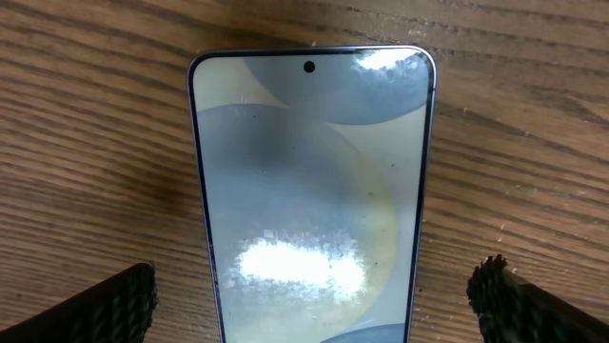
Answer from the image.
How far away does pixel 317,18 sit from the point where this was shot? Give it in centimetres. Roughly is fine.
roughly 10 centimetres

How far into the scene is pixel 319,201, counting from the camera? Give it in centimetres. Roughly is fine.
roughly 11 centimetres

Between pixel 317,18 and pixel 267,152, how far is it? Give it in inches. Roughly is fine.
roughly 2 inches

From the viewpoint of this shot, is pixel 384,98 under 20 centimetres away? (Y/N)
Y

